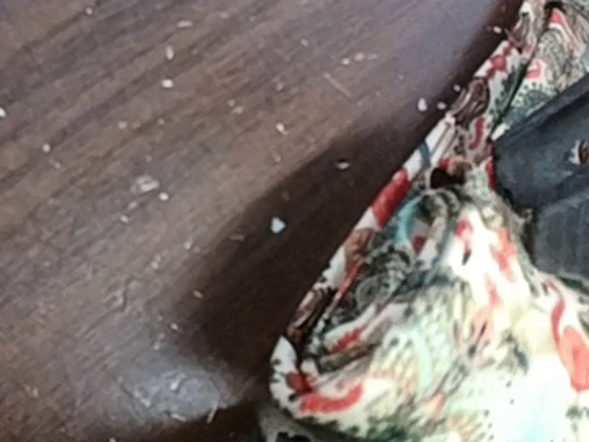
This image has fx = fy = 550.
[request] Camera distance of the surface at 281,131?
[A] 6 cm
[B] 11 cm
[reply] B
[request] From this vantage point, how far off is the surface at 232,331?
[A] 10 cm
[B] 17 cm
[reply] A
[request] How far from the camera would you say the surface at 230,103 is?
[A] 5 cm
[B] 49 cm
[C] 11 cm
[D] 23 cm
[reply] C
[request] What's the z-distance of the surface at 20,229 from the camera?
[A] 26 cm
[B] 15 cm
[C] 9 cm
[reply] C
